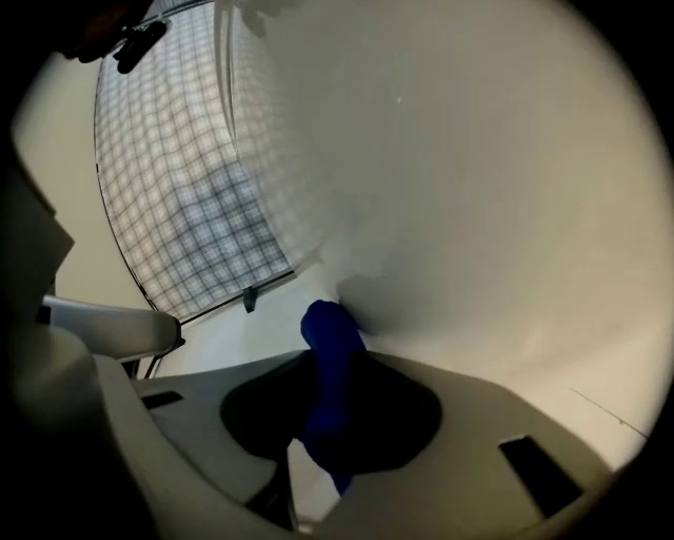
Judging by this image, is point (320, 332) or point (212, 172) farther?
point (212, 172)

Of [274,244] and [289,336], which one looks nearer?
[289,336]

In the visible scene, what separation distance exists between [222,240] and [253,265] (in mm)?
149

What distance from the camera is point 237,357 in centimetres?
37.2

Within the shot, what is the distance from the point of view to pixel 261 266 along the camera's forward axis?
23.57 inches

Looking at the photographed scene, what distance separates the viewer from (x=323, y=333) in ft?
0.36

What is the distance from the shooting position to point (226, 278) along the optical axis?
21.50 inches

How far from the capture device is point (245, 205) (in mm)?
512

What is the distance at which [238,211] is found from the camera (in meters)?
0.51

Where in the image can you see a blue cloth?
[328, 330]

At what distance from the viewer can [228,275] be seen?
0.54 metres

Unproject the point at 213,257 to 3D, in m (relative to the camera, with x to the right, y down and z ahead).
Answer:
(-0.467, -0.044, 0.507)

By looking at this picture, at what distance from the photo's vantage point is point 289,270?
2.133 feet

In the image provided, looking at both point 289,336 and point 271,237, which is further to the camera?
point 271,237

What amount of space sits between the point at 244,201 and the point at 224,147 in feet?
0.73

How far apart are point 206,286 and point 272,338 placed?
15.19 inches

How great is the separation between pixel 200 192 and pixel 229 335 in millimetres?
522

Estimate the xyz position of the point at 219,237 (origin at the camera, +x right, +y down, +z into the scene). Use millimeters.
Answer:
(-438, -118, 505)
